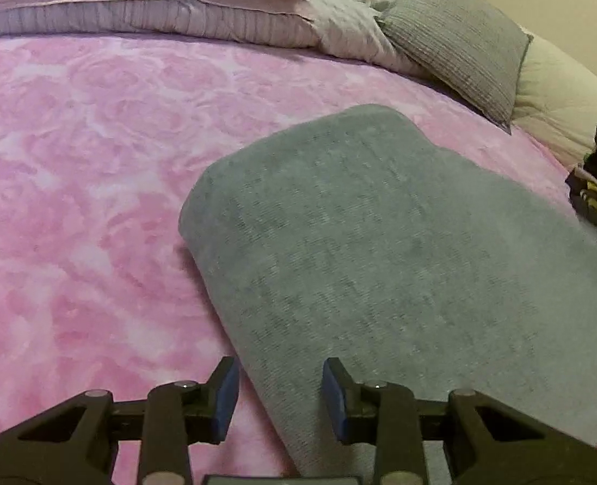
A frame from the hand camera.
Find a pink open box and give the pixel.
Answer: The camera can't see the pink open box from here.
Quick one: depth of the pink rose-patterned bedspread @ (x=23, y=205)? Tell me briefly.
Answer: Around 9.9 in.
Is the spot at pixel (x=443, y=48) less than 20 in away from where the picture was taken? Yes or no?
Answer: No
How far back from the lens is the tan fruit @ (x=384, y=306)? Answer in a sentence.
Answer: I don't see any tan fruit in this image.
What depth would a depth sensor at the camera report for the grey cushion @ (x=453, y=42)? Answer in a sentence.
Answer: The grey cushion @ (x=453, y=42) sits about 33.7 in away.
